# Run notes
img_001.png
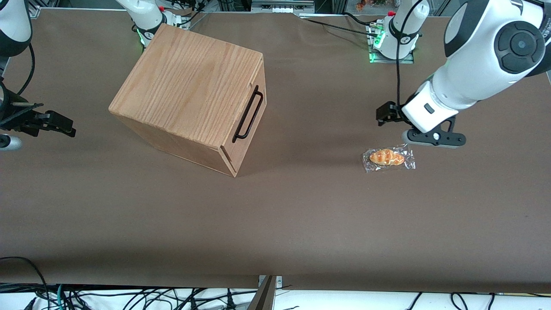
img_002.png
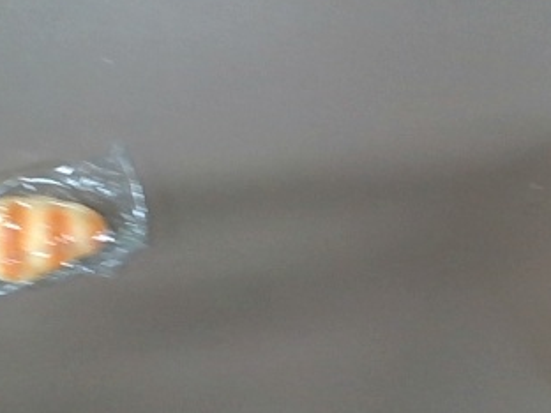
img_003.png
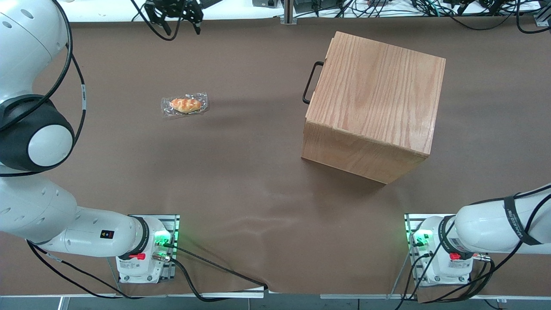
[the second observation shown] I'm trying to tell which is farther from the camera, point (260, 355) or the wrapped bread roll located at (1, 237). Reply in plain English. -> Of the pair point (260, 355) and the wrapped bread roll located at (1, 237), the one farther out is point (260, 355).
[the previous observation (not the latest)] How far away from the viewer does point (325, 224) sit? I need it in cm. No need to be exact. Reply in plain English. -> The photo places point (325, 224) at a depth of 54 cm.
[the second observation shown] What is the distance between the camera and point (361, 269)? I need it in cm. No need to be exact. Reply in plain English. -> The camera sees point (361, 269) at a depth of 56 cm.
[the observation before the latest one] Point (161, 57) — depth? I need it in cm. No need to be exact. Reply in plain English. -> From where the picture was taken, point (161, 57) is about 50 cm away.
